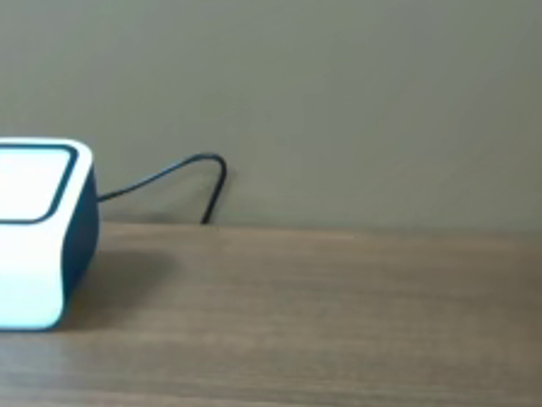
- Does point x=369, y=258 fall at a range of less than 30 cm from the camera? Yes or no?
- No
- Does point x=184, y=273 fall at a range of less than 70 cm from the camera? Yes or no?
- Yes
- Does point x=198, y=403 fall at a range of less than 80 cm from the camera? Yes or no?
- Yes
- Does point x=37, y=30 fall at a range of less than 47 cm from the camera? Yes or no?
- No
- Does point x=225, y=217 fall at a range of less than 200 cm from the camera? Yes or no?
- Yes
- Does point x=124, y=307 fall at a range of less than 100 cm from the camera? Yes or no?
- Yes
